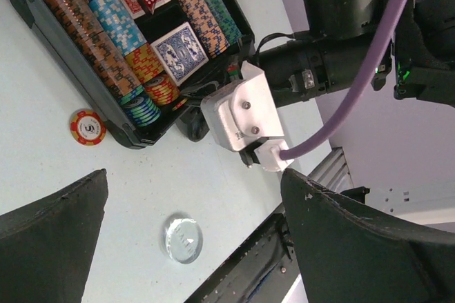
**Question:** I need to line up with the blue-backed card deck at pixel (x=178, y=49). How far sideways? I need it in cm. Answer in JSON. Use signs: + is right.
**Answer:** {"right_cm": -2.3}

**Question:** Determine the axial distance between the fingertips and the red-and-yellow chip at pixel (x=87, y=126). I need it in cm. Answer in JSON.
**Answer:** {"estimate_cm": 13.9}

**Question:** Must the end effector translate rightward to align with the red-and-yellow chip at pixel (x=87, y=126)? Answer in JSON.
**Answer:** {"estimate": false}

